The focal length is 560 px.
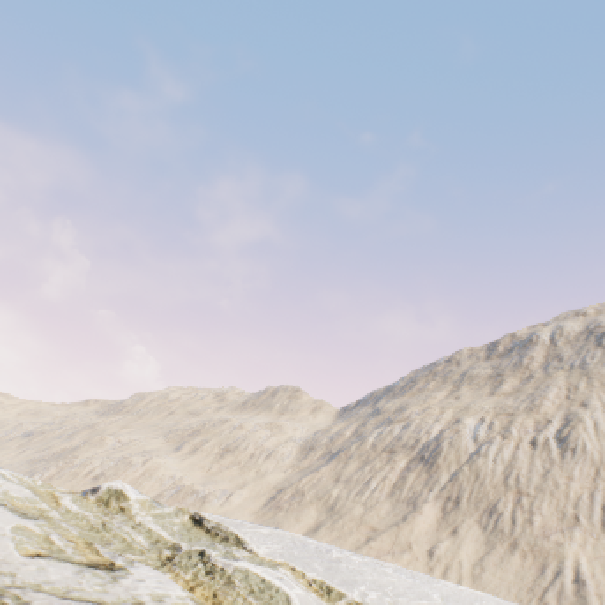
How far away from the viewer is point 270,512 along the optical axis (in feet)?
193

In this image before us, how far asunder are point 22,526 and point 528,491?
153ft

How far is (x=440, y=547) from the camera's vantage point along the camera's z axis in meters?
43.7

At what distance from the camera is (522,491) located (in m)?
48.4

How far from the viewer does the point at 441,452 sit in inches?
2302

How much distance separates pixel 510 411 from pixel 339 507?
23.4m

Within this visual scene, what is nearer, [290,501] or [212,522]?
[212,522]

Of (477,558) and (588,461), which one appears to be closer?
(477,558)

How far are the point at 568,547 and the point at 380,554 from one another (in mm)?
14294

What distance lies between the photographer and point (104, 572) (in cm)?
1046

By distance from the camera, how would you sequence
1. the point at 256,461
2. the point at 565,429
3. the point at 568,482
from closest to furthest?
the point at 568,482, the point at 565,429, the point at 256,461

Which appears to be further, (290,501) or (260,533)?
(290,501)

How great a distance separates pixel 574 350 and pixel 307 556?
7246 centimetres

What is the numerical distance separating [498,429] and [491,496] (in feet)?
41.1

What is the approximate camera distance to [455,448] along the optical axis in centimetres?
5838

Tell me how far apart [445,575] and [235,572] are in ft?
113

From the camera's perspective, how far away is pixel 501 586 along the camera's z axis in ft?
124

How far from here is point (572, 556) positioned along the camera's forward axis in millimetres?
39015

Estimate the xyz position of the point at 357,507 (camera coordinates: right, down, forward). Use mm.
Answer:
(5530, 21058, 54508)

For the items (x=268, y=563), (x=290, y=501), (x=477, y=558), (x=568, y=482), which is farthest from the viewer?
(x=290, y=501)

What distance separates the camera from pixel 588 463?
49678 millimetres

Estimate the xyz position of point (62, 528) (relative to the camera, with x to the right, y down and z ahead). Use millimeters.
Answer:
(-5541, 5301, 12336)

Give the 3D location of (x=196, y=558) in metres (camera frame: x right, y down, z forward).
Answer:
(-2.40, 5.88, 12.05)
